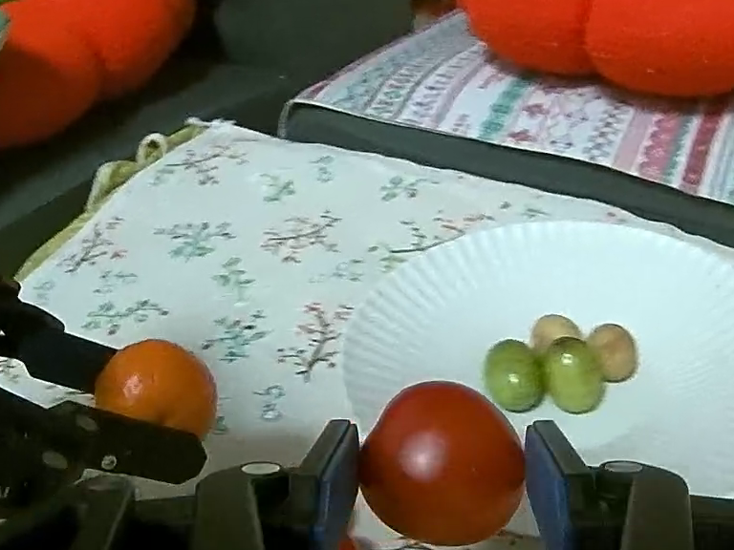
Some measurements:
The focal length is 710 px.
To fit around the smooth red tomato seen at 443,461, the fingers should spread 1.3 inches.
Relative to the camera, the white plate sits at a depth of 11.9 inches.
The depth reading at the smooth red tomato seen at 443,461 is 5.4 inches.
